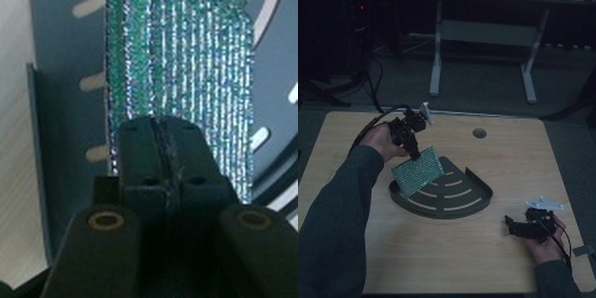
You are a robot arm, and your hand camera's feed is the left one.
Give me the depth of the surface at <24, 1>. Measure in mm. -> Depth: 232 millimeters.
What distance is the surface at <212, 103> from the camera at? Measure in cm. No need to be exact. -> 15 centimeters or so.
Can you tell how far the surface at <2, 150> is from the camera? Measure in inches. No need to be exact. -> Depth: 9 inches.
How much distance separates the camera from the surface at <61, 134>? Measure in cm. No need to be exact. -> The surface at <61, 134> sits about 24 centimeters away.
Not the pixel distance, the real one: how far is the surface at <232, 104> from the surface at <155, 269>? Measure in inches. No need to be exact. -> It's about 4 inches.
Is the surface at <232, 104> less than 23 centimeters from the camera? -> yes
